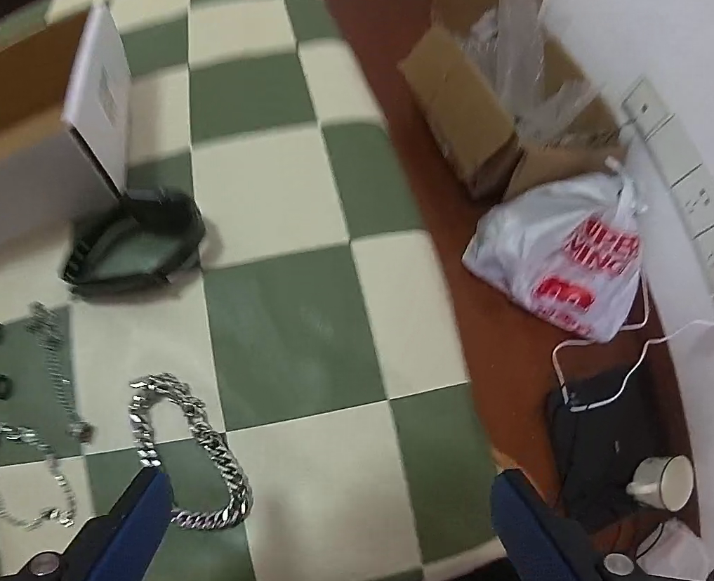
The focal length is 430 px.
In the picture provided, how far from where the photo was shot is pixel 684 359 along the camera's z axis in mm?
590

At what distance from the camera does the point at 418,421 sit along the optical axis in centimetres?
19.1

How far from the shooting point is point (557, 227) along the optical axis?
0.585 metres

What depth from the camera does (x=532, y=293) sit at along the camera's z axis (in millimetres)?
624

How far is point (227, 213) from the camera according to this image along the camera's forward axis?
21.8 centimetres

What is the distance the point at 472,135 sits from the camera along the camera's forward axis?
64.8 centimetres

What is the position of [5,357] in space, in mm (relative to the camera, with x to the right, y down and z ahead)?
(-193, 29, 179)

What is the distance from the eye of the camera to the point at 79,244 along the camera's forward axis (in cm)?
18.9

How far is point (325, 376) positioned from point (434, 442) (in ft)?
0.195

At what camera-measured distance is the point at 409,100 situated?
0.851 m

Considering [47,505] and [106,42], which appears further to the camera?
[106,42]

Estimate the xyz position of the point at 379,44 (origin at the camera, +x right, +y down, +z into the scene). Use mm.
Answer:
(61, -591, 916)

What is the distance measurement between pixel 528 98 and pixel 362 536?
818 mm

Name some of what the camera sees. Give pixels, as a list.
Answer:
- chunky silver chain [190, 450]
- black band [134, 243]

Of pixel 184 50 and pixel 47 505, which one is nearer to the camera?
pixel 47 505

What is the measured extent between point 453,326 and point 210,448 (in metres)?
0.130

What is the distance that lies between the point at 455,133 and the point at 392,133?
17.0 cm

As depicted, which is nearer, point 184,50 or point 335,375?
point 335,375
